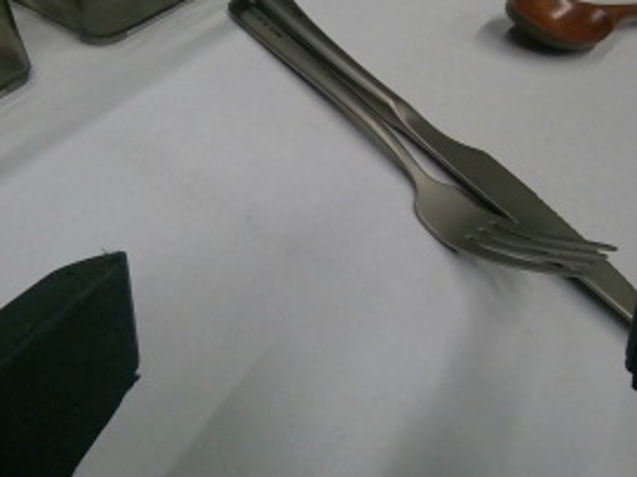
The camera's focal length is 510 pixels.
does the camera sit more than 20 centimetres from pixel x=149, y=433 No.
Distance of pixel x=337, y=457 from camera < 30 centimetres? Yes.
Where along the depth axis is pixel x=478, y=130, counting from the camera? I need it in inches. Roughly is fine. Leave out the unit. 8
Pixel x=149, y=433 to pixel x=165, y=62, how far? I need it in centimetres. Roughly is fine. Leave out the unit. 15
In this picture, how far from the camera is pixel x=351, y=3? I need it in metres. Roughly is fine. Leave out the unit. 0.25
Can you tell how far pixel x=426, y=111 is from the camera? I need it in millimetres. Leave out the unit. 205
